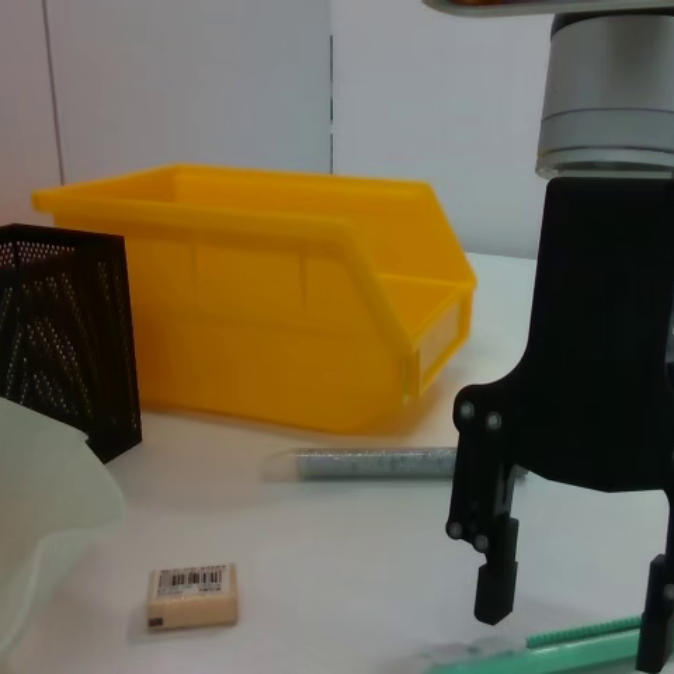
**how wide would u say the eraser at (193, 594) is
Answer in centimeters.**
Around 2.1 cm, I'd say.

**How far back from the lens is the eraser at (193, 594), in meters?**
The depth is 0.307 m.

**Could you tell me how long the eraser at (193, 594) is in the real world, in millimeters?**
close to 32 mm

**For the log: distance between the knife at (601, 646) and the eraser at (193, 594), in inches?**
It comes to 5.6 in.

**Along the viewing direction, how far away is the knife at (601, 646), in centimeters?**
That's 29.4 cm.

